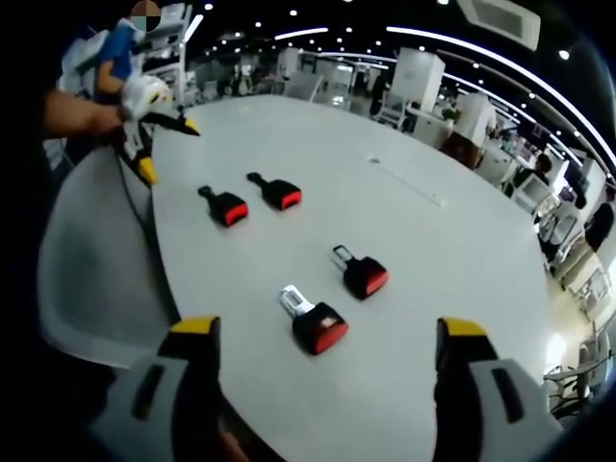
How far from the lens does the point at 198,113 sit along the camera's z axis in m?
0.992

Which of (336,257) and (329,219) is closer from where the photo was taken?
(336,257)

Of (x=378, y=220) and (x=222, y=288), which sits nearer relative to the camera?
(x=222, y=288)

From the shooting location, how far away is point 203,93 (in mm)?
2859

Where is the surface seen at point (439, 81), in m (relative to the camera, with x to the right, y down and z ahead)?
(2.593, -3.190, 2.755)

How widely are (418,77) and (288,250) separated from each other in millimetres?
4733

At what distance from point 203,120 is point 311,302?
107.1 centimetres

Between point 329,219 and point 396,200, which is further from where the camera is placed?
point 396,200

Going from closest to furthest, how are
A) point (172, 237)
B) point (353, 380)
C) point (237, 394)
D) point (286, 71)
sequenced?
point (237, 394) < point (353, 380) < point (172, 237) < point (286, 71)

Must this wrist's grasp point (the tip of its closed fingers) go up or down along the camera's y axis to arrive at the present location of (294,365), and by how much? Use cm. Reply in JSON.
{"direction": "down", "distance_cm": 8.5}

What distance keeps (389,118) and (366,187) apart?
10.055ft

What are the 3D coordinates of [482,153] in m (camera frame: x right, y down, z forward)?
(2.491, -1.193, 2.091)

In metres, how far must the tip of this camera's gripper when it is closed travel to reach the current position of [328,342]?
0.092

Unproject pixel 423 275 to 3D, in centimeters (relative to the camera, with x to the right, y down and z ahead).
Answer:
(18.0, 7.1, 30.2)

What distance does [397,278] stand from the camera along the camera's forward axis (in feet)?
0.964

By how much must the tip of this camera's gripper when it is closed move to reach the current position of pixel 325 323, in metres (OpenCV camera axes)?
(0.007, 0.035, 0.077)

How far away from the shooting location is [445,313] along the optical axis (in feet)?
0.833

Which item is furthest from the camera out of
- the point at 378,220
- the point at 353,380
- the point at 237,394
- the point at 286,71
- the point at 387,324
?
the point at 286,71

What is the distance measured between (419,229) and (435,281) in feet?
0.423

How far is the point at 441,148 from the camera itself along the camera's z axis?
2.646 meters

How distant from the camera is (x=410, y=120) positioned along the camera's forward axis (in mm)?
2855

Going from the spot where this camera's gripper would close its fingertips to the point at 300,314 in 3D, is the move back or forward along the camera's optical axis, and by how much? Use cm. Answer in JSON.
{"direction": "forward", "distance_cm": 10.4}

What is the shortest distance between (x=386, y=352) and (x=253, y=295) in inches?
7.24

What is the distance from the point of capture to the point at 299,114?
100.1 cm

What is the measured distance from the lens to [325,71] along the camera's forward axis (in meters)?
3.807

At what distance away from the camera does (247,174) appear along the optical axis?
441 millimetres

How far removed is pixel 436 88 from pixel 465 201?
4.285 meters
